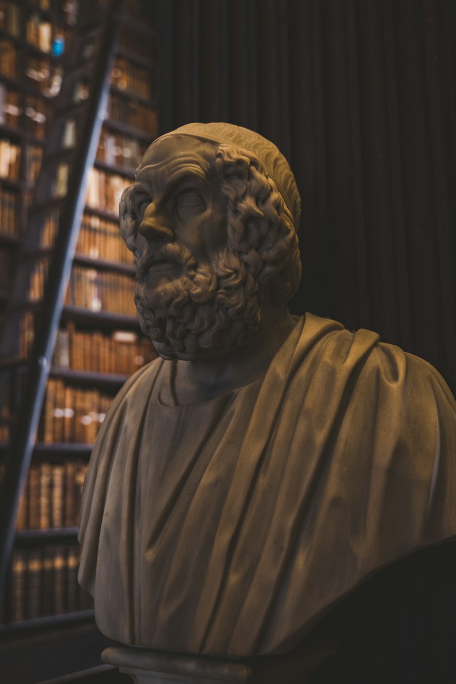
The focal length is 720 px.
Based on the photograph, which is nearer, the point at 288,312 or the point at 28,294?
the point at 288,312

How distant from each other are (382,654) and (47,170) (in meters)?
2.52

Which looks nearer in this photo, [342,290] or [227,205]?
[227,205]

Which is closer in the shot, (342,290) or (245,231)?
(245,231)

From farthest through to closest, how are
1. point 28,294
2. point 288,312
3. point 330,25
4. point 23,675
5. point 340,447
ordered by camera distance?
point 28,294 → point 23,675 → point 330,25 → point 288,312 → point 340,447

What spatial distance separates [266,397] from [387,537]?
1.06 ft

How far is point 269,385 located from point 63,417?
2.31 metres

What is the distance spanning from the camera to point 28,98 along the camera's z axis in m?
3.68

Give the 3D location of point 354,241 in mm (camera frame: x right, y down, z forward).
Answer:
(289, -228, 1653)

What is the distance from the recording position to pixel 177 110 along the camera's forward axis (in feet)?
6.78

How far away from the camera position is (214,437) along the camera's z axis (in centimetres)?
132

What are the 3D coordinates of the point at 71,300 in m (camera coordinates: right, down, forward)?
(-0.79, -0.21, 3.66)

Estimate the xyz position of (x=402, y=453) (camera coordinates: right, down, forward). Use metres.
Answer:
(0.29, 0.18, 1.19)

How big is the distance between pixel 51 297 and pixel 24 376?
33 cm

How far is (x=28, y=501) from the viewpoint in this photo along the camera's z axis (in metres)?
3.23

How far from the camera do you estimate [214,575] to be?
1.20 meters

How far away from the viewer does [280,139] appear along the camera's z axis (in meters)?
1.84

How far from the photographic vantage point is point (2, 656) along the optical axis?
2537mm

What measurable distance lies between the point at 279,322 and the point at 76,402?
7.43 ft

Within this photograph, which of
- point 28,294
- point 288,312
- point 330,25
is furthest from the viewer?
point 28,294

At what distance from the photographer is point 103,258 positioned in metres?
3.81

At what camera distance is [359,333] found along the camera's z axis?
1.39 meters

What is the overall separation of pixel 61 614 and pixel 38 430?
2.72ft
